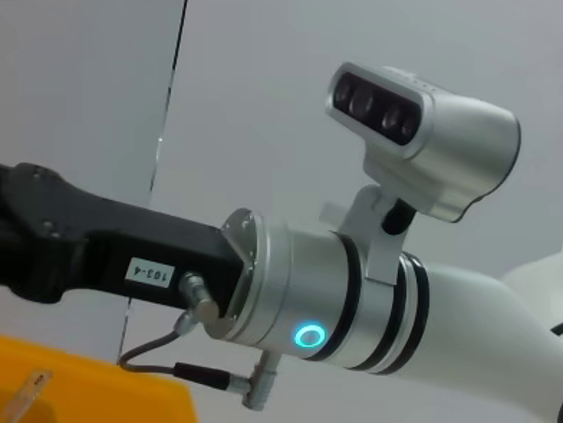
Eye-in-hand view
Input: which one is more distant the surface at [63, 357] or the surface at [216, 351]
Tell me briefly.
Output: The surface at [216, 351] sits farther back.
Input: Can you tell if the surface at [96, 134] is closer to the camera than the surface at [26, 363]?
Output: No
Input: At what distance from the camera does the surface at [345, 196] appear? Tell me briefly.
Output: Looks like 84.3cm.
